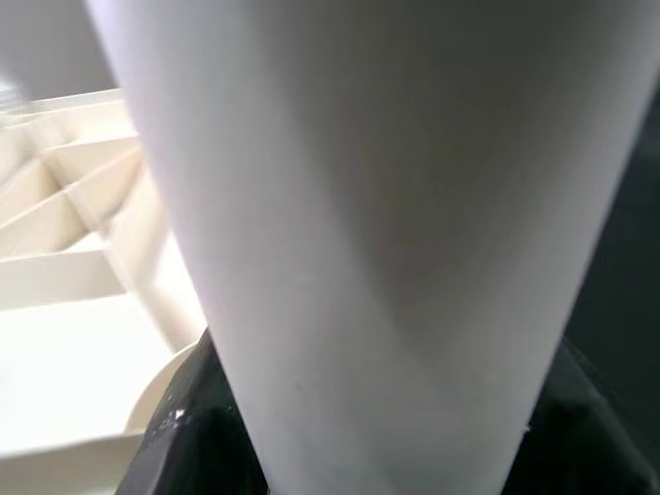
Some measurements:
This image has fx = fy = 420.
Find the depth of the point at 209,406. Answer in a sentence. Its depth is about 5.9 cm.
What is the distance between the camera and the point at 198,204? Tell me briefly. About 4.9 cm from the camera.
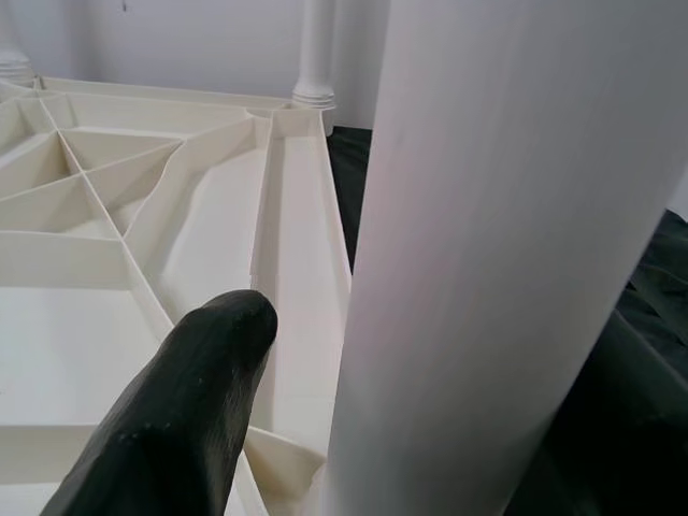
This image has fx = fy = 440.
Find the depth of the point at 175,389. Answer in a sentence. Its depth is about 6.1 cm.
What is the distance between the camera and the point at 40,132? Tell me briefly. About 37.7 cm from the camera.
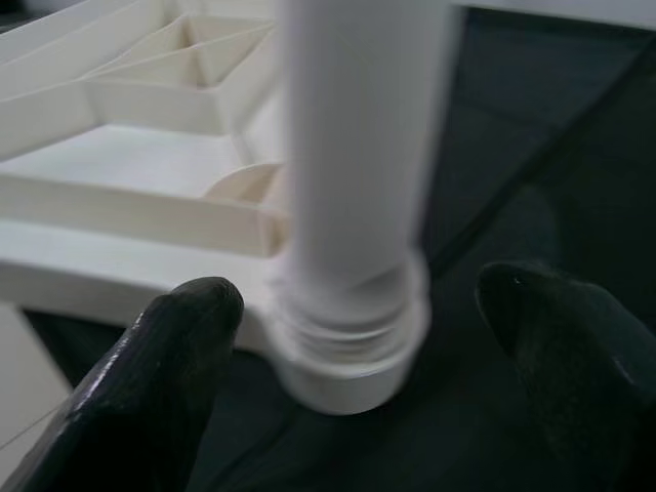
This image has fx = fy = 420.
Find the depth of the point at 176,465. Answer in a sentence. Its depth is about 6.5 cm.
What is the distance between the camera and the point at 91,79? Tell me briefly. About 28.5 cm from the camera.
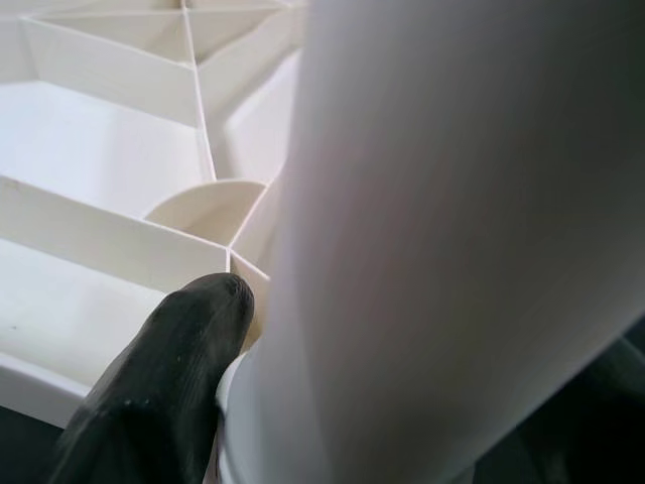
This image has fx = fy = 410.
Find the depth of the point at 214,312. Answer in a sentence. Its depth is about 7.6 cm.
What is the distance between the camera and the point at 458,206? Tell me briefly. About 5.7 cm from the camera.
